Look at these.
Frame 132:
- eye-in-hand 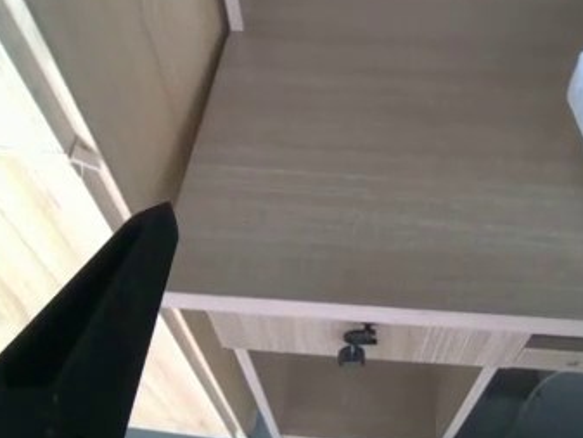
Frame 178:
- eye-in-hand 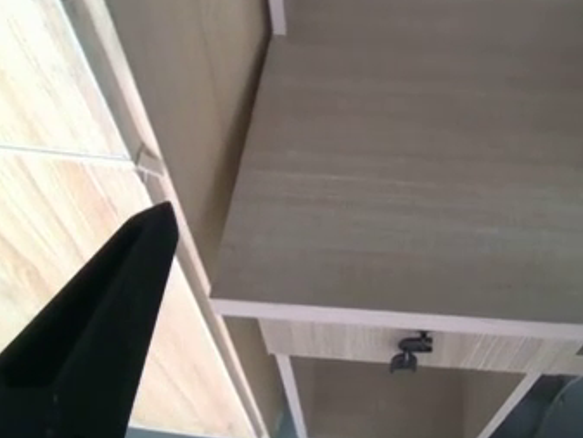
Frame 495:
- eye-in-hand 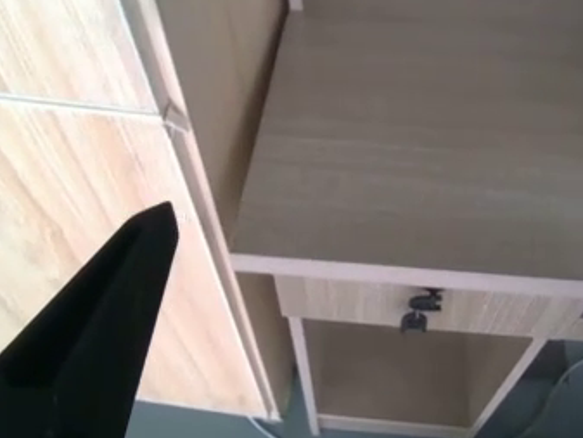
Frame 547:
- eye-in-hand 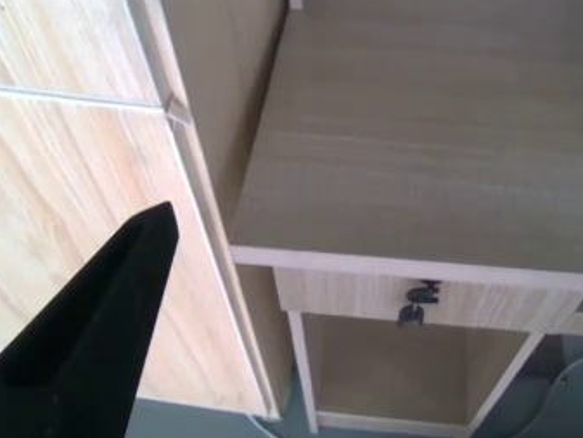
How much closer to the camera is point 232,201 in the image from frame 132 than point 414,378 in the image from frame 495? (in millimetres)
495
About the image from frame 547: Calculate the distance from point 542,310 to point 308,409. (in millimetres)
512
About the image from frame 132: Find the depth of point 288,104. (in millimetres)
578
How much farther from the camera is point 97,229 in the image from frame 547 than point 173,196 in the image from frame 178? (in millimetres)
135
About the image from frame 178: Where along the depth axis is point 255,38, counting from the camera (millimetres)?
602
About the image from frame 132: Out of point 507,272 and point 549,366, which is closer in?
point 507,272
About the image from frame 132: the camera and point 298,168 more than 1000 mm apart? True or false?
false
